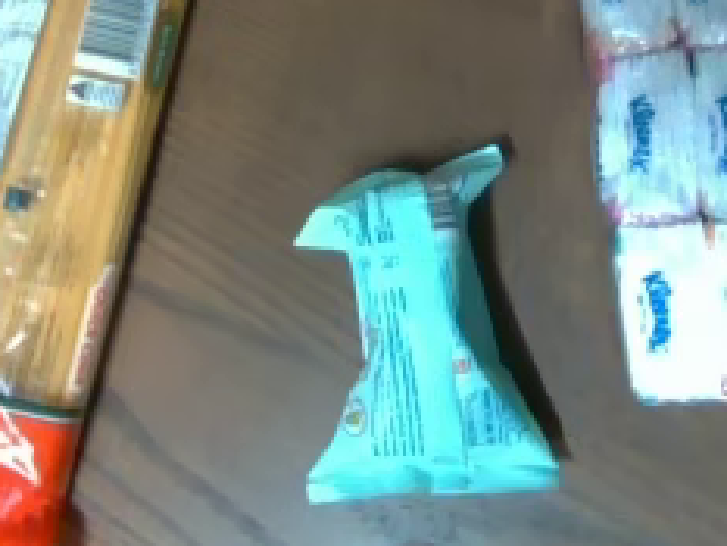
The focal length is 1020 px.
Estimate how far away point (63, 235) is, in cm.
39.6
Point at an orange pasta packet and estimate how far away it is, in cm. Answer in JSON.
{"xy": [79, 35], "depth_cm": 40.5}
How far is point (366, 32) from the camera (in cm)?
41.2
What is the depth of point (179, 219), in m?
0.42
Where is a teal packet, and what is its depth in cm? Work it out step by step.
Pixel: (435, 435)
Endpoints: (411, 171), (432, 492)
Size in the image = √((432 - 411)² + (492 - 171)²) = 322 px
Physical size ≈ 11.1 cm
Depth = focal length × physical size / size in the image = 1020 × 11.1 / 322 = 35.2 cm
